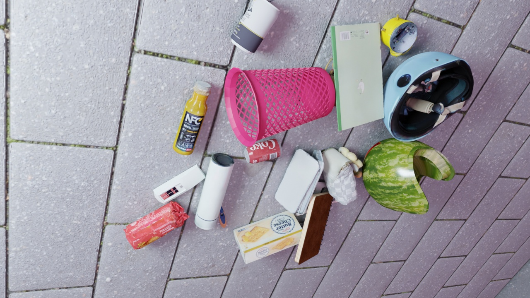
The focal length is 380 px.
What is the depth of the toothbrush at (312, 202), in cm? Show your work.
Edge pixels: (295, 214), (335, 199)
True span parallel to the image plane ≈ 14.9 cm
Span in the image = √((335 − 295)² + (214 − 199)²) = 43 px
Distance = focal length × true span / span in the image = 380 × 14.9 / 43 = 131.7 cm
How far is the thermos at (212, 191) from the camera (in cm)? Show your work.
Edge pixels: (224, 153), (201, 229)
True span parallel to the image plane ≈ 22.2 cm
Span in the image = √((224 − 201)² + (229 − 153)²) = 79 px
Distance = focal length × true span / span in the image = 380 × 22.2 / 79 = 106.8 cm
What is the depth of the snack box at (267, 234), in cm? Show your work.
Edge pixels: (238, 248), (300, 224)
True span parallel to the image plane ≈ 21.4 cm
Span in the image = √((300 − 238)² + (248 − 224)²) = 66 px
Distance = focal length × true span / span in the image = 380 × 21.4 / 66 = 123.2 cm
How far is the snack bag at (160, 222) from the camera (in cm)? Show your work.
Edge pixels: (127, 240), (184, 209)
True span parallel to the image plane ≈ 17.8 cm
Span in the image = √((184 − 127)² + (240 − 209)²) = 65 px
Distance = focal length × true span / span in the image = 380 × 17.8 / 65 = 104.1 cm
